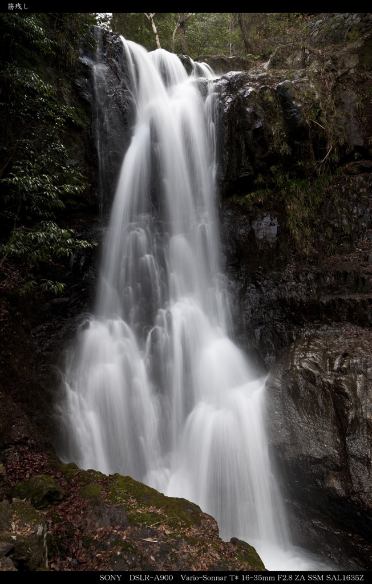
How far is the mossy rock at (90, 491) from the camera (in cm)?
420.3
